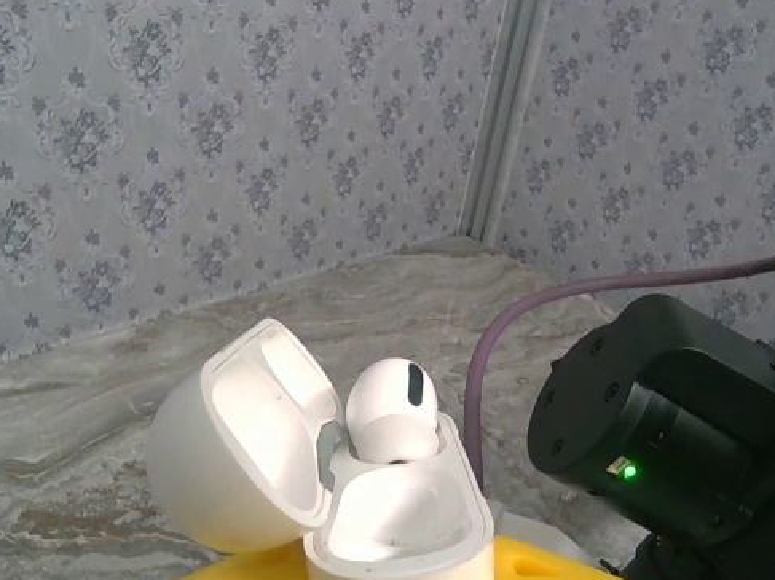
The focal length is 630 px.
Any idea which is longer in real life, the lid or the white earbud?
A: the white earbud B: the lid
B
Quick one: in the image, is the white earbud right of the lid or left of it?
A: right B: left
A
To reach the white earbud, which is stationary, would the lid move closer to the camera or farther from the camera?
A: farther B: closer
A
